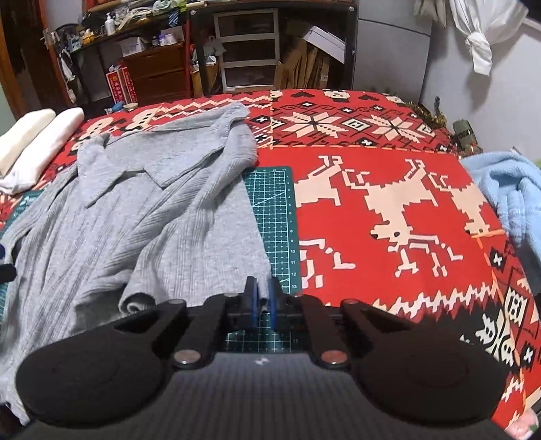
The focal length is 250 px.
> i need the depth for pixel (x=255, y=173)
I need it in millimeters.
267 millimeters.
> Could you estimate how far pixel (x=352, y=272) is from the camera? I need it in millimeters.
183 millimeters.
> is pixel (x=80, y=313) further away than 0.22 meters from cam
No.
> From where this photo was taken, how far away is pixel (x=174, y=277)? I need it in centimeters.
18.4 centimeters.
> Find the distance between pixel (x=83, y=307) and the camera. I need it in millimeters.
142 millimeters.
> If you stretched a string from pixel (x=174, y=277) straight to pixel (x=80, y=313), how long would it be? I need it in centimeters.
8.3 centimeters.
